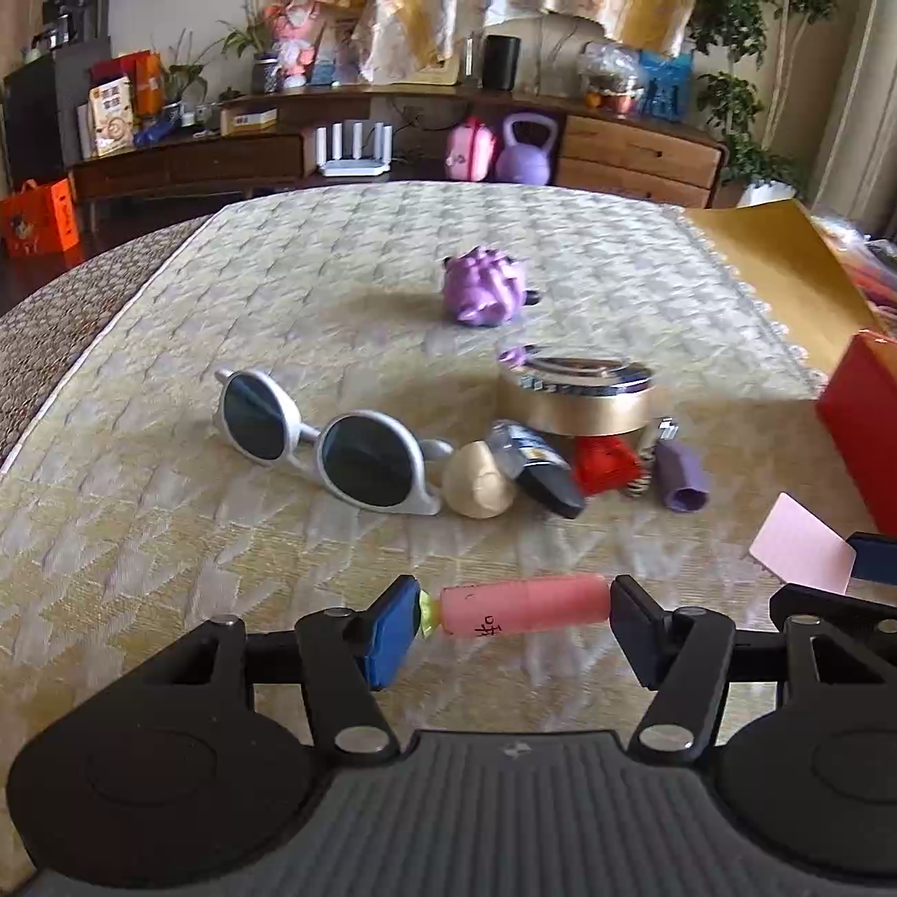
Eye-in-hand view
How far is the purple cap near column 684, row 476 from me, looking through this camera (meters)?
0.227 meters

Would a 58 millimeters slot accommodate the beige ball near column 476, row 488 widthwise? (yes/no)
yes

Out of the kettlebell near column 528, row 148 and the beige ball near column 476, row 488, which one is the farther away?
the kettlebell

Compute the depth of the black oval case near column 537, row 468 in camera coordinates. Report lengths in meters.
0.206 meters

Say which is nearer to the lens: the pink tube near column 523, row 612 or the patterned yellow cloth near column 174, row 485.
the pink tube

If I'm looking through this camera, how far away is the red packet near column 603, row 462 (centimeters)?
23.3 centimeters

